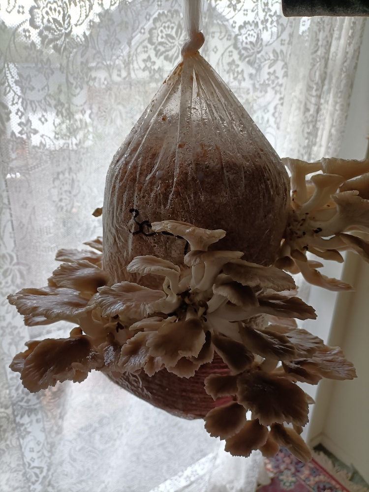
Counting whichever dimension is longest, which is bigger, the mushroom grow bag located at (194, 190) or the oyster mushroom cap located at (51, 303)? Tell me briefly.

The mushroom grow bag is the larger one.

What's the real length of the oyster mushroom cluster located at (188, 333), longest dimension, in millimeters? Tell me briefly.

It's about 350 mm long.

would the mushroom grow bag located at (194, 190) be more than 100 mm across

Yes.

